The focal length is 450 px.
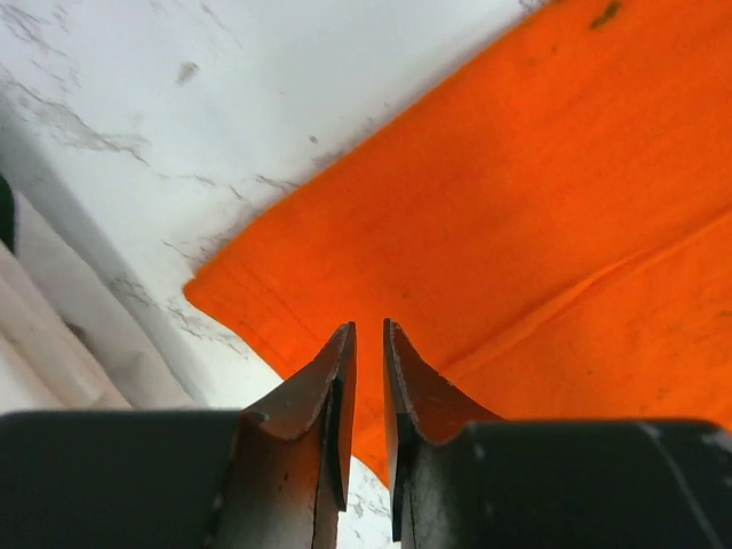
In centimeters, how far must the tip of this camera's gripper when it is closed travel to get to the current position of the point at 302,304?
8.8

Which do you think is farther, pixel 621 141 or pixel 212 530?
pixel 621 141

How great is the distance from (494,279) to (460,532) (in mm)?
190

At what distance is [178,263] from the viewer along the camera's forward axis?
0.229 m

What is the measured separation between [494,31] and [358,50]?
58 millimetres

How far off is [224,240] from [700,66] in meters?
0.227

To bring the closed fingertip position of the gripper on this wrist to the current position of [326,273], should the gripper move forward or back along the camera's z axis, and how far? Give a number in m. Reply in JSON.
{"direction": "forward", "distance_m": 0.075}

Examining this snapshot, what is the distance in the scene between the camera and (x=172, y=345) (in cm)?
24.6

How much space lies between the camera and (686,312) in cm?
22.9

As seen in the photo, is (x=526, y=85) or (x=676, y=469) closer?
(x=676, y=469)

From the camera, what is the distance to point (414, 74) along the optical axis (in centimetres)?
19.6

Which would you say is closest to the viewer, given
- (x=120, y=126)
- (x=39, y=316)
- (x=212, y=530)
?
(x=212, y=530)

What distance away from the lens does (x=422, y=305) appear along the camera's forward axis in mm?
231

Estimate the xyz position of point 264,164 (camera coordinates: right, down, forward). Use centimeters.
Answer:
(-5.1, -5.3, 21.1)

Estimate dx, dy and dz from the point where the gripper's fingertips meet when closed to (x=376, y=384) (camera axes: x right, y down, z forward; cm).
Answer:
(0.4, 4.2, 9.9)

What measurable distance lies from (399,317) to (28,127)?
199mm

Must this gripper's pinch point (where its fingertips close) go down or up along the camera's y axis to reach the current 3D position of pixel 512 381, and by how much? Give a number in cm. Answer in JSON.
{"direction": "down", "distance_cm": 3.9}

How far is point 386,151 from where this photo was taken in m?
0.203

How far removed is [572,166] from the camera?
204 mm

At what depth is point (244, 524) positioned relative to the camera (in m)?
0.038

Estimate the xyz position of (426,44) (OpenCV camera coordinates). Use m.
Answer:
(0.023, -0.100, 0.191)

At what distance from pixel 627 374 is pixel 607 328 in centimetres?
3.2

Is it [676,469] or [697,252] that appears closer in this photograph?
[676,469]

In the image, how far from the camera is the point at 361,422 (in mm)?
257

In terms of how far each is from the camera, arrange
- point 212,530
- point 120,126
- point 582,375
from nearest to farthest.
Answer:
point 212,530
point 120,126
point 582,375

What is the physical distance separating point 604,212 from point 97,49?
0.242 m

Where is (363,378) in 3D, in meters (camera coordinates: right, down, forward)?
(-0.005, 0.056, 0.246)
